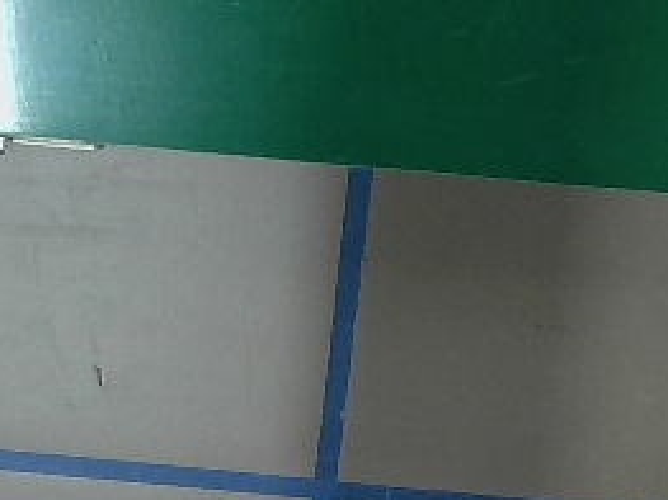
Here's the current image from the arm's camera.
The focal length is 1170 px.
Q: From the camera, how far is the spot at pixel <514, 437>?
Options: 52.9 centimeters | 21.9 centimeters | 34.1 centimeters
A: 52.9 centimeters
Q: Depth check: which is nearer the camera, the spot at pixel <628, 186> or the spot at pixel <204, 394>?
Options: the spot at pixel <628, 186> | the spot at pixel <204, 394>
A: the spot at pixel <628, 186>
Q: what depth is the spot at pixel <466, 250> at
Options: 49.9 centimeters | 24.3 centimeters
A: 49.9 centimeters
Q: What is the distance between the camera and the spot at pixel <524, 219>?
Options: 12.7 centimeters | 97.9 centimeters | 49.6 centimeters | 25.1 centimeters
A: 49.6 centimeters
